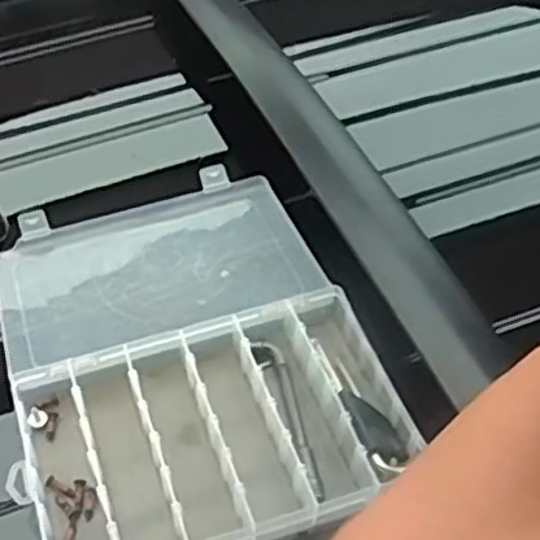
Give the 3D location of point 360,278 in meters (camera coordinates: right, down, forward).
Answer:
(0.073, 0.007, 0.636)

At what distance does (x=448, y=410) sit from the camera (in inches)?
22.12

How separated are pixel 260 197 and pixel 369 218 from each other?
110 millimetres

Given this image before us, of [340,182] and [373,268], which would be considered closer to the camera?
[373,268]

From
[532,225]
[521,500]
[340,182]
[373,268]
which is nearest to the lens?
[521,500]

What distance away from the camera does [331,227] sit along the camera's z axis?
68.5cm

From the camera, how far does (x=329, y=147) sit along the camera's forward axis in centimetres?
75.1

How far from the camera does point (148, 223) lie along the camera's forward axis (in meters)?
0.727

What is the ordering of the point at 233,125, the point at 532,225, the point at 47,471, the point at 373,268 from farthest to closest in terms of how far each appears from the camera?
the point at 532,225
the point at 233,125
the point at 373,268
the point at 47,471

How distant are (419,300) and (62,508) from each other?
32.4 centimetres

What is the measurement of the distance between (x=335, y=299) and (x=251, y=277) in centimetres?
8.5

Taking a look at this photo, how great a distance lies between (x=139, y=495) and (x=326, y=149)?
14.49 inches

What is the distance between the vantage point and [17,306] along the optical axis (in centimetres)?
66.0

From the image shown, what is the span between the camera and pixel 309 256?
0.693 m

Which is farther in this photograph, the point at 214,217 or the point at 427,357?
the point at 214,217

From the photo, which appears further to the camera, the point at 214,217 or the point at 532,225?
the point at 532,225

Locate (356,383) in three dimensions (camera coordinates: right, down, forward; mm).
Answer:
(69, 92, 624)

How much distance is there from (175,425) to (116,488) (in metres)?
0.068

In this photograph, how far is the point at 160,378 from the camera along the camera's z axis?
24.60 inches

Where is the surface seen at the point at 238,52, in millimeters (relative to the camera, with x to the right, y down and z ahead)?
(-36, -235, 860)

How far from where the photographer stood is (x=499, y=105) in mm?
1833

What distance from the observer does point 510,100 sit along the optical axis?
182.0 centimetres

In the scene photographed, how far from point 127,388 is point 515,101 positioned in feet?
4.860
